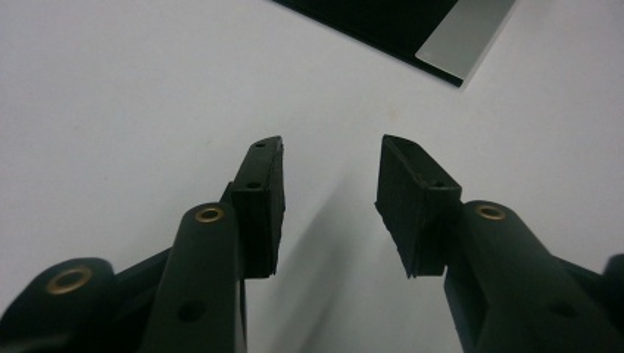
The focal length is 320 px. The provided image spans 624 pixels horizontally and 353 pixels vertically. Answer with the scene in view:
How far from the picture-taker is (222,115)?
6.13 inches

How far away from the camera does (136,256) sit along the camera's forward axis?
12.1cm

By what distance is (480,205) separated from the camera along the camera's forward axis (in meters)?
0.076

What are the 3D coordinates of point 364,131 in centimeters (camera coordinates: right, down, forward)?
(2.5, -2.2, 15.4)

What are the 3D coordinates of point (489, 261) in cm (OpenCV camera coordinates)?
(3.4, 1.6, 6.0)

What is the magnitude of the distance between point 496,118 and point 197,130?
148mm

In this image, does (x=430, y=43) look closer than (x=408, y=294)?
No

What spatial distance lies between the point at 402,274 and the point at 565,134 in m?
0.114

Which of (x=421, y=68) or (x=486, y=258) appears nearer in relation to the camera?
(x=486, y=258)

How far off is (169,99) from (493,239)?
0.153 metres

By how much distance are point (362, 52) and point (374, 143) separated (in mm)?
63

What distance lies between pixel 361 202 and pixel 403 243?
0.161ft

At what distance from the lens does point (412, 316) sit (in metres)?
0.114

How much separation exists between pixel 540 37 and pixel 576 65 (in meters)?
0.027

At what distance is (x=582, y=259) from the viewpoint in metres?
0.126

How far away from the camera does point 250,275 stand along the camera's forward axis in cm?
8.5

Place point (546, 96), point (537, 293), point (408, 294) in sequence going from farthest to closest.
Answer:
point (546, 96) → point (408, 294) → point (537, 293)

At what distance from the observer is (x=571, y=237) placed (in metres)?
0.131

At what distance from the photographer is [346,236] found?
5.05 inches

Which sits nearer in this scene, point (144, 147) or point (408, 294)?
point (408, 294)

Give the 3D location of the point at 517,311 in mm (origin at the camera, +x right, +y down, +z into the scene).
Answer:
(32, 21, 50)

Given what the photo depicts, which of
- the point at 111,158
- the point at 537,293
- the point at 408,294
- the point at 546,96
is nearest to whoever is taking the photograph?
the point at 537,293

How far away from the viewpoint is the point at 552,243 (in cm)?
12.9
